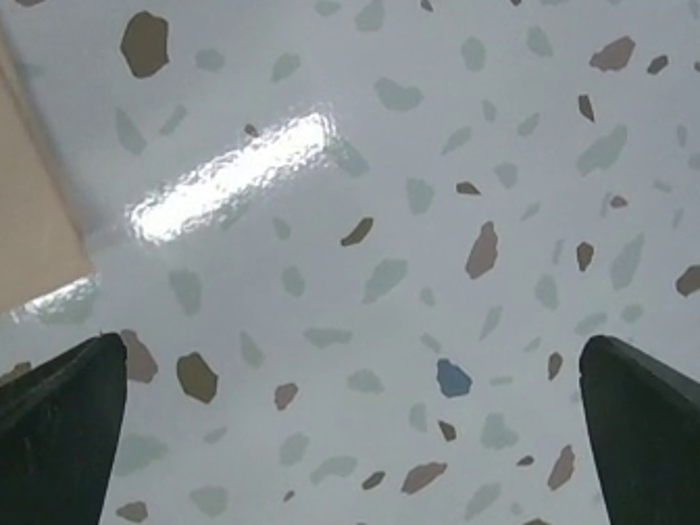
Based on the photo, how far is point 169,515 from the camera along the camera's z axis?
29.6 cm

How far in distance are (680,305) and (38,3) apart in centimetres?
28.7

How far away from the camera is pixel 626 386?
0.125 m

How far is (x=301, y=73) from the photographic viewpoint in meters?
0.265

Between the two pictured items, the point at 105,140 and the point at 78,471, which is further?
the point at 105,140

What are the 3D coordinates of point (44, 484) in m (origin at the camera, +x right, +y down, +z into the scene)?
(-0.041, 0.030, 0.111)

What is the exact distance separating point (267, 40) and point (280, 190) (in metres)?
0.049

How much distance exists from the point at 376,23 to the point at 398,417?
15.0cm

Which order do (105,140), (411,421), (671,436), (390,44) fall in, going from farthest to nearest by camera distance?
(411,421) → (390,44) → (105,140) → (671,436)

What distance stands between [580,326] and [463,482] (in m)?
0.083

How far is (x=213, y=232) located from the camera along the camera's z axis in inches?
10.63

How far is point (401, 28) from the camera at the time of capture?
27.3cm

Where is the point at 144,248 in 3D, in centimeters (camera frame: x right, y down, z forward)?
(-6.5, -0.4, 26.3)

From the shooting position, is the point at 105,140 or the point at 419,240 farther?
the point at 419,240

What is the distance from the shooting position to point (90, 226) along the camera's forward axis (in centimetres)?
25.4

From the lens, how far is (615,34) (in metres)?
0.307

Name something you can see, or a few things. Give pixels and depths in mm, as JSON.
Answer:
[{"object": "bare table", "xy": [511, 59], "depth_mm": 294}]

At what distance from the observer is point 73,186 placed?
0.248 meters
